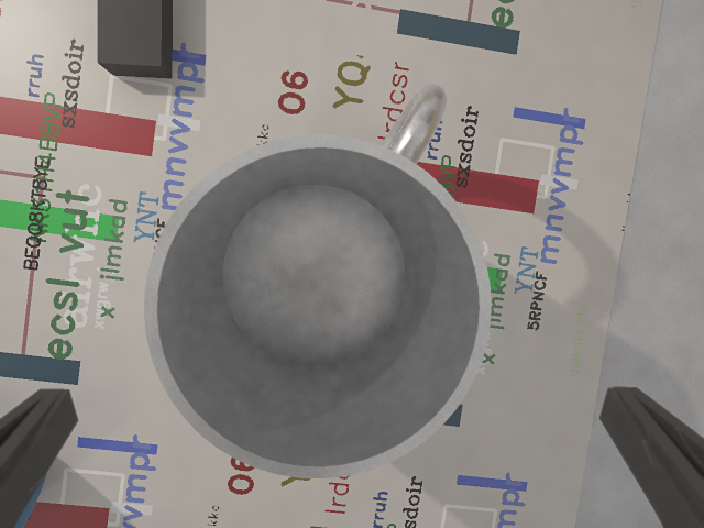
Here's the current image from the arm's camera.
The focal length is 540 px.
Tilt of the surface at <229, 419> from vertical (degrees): 0
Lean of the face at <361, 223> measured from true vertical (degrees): 90
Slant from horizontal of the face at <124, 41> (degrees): 0
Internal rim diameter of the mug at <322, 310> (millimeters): 89
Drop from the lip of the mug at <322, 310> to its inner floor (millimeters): 109
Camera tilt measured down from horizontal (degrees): 84
